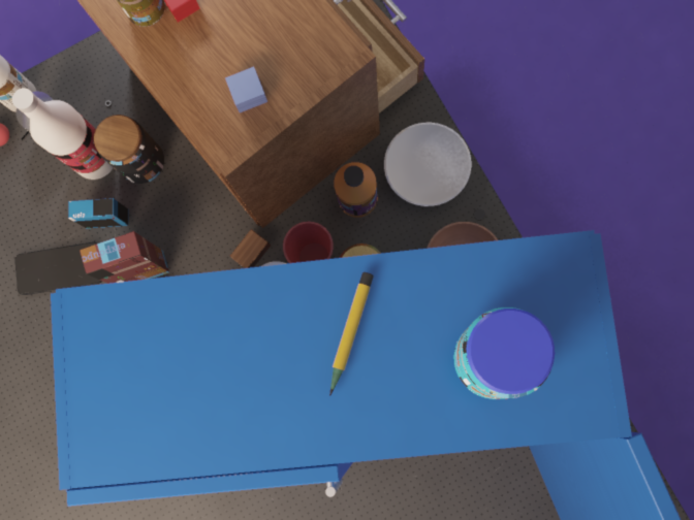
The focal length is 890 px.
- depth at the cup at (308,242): 1.46 m.
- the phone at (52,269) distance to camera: 1.48 m.
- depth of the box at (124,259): 1.31 m.
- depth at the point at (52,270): 1.48 m.
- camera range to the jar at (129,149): 1.36 m.
